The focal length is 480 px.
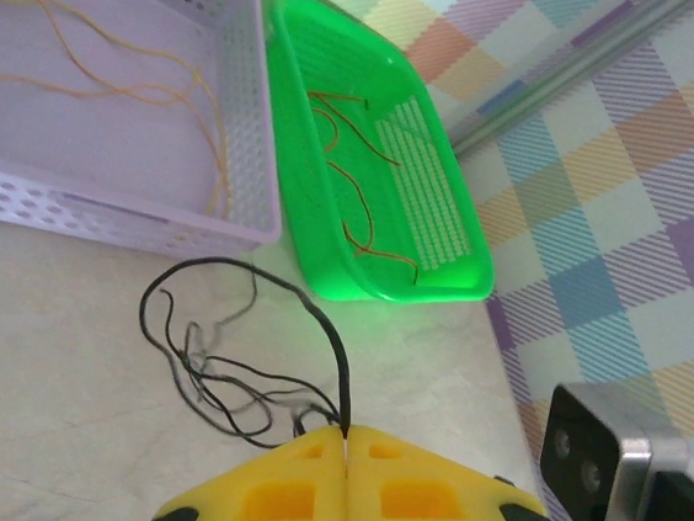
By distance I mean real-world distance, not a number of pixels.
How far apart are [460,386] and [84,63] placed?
1.776 feet

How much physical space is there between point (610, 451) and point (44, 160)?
15.96 inches

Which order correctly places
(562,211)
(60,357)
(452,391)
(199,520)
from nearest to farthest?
(199,520), (60,357), (452,391), (562,211)

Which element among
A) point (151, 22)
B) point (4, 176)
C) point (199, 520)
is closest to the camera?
point (199, 520)

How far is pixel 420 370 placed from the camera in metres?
0.575

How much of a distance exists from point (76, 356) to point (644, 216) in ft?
2.348

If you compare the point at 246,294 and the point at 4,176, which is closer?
the point at 4,176

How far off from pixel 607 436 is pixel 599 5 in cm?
73.6

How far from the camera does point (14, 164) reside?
274mm

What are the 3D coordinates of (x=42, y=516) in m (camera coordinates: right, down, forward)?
(-0.181, 0.152, 0.279)

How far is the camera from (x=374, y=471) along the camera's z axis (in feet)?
0.236

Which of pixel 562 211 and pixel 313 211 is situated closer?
pixel 313 211

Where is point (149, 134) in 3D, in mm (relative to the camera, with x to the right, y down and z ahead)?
(-181, -115, 442)

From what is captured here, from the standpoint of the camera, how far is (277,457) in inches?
3.01

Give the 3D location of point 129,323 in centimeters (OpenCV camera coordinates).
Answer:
(-16.5, 4.8, 36.3)

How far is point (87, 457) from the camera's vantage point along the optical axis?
0.308 metres

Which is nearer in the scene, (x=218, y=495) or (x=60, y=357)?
(x=218, y=495)

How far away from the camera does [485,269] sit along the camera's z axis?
23.00 inches

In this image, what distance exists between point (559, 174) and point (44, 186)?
73.0cm

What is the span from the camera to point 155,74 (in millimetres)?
477

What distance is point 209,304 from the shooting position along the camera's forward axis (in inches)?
16.44

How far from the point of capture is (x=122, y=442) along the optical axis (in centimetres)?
32.5

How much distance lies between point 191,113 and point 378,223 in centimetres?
26.5
